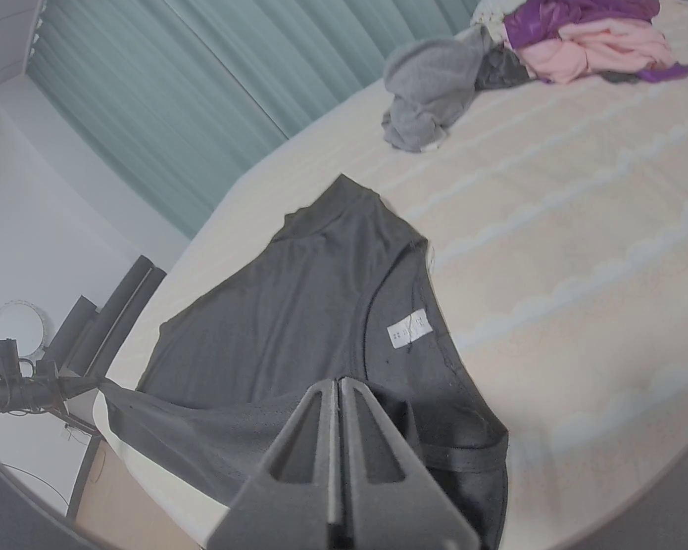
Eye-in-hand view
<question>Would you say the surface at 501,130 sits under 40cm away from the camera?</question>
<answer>yes</answer>
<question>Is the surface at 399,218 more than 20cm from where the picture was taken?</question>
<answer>yes</answer>
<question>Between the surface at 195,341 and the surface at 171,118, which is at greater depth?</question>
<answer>Of the surface at 195,341 and the surface at 171,118, the more remote from the camera is the surface at 171,118.</answer>
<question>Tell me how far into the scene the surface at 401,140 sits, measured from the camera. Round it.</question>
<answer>Along the camera's viewing axis, the surface at 401,140 is 34cm out.</answer>
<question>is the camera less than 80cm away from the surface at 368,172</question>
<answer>yes</answer>
